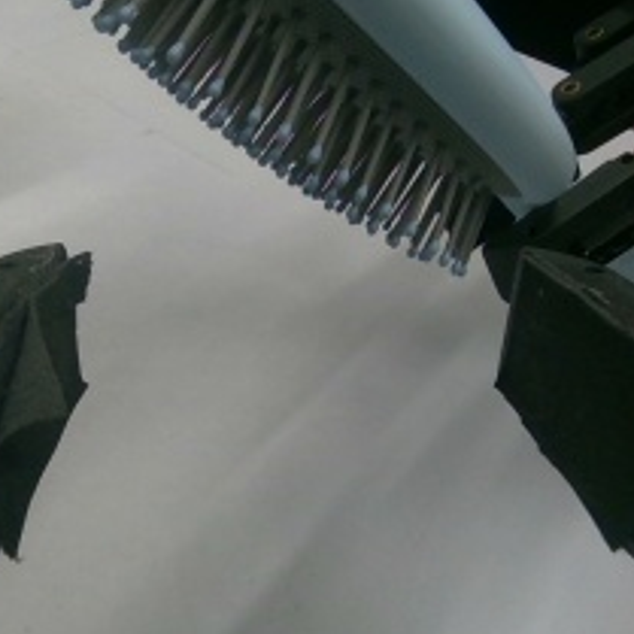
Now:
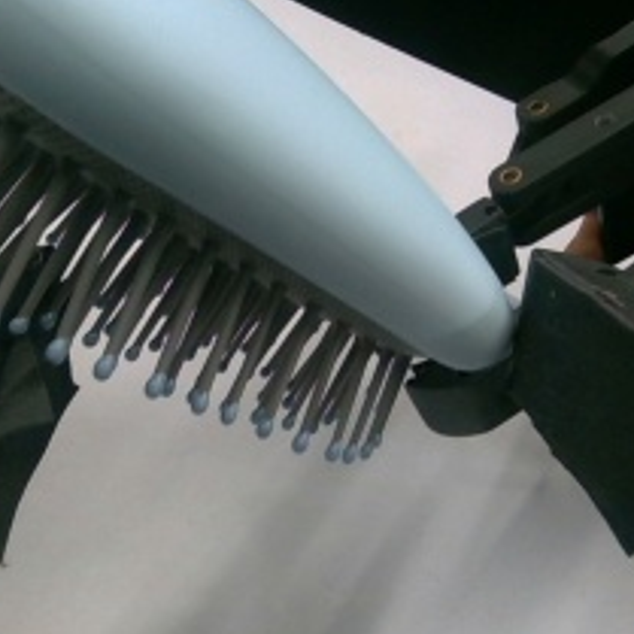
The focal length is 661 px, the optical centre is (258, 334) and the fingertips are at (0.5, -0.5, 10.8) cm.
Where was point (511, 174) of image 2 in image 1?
[571, 86]
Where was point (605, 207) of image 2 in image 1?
out of view
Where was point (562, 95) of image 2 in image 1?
[616, 21]
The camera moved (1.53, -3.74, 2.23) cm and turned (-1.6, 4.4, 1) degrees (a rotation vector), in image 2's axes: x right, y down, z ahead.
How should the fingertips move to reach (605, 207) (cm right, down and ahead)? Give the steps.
Same point in image 1: out of view, so can't triangulate
Estimated depth ≈ 16.0 cm
Right of the camera = (x − centre x) × depth / focal length = (605 − 258) × 16.0 / 661 = 8.4 cm
Down from the camera = (y − centre y) × depth / focal length = (207 − 334) × 16.0 / 661 = -3.1 cm
From the fingertips = (right, down, depth) − fingertips = (8.4, -3.1, 16.0) − (0.5, -0.5, 10.8) = (7.9, -2.6, 5.2) cm
Would closing now pinch that exact spot? no
